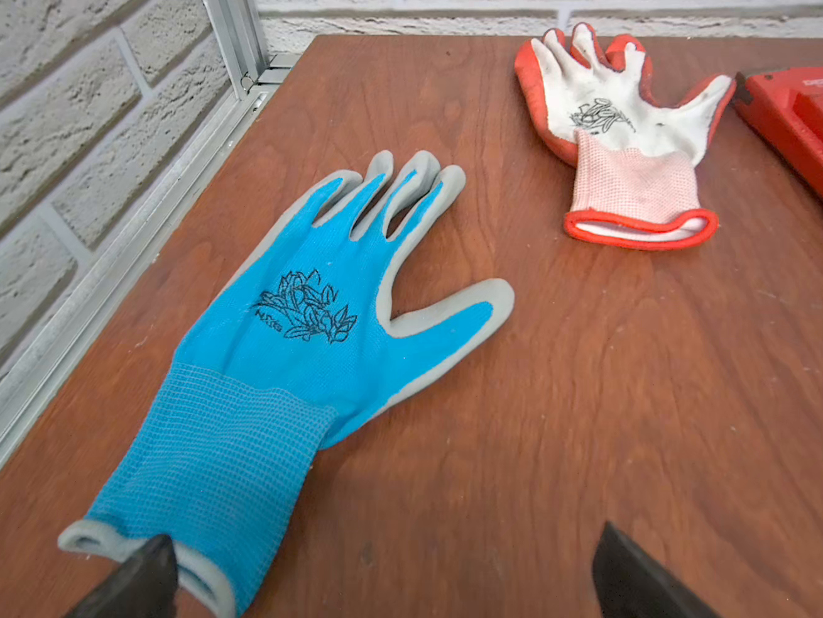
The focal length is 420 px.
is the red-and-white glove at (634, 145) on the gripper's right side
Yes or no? Yes
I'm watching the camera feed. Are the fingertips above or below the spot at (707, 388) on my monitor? The fingertips appear below the spot at (707, 388) in the image.
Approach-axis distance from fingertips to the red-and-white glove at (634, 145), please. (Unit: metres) 0.197 metres ahead.
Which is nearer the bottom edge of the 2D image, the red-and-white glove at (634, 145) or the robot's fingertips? The robot's fingertips are closer to the bottom edge than the red-and-white glove at (634, 145).
